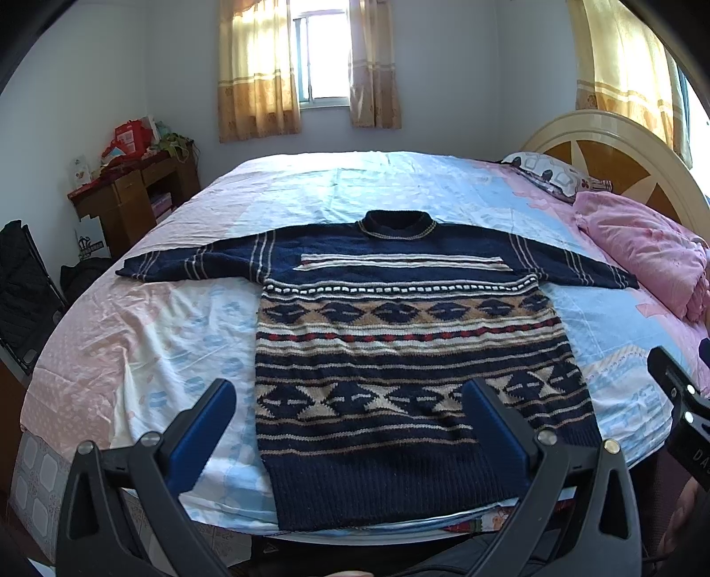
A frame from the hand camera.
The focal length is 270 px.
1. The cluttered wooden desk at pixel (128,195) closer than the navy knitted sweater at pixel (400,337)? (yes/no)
No
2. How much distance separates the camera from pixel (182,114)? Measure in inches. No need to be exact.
65 in
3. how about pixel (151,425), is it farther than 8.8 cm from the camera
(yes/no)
Yes
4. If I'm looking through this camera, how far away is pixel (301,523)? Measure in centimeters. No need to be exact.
16 cm
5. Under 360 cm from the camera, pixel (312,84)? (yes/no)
Yes
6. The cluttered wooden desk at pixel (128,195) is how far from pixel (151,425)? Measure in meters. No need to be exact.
1.79 m
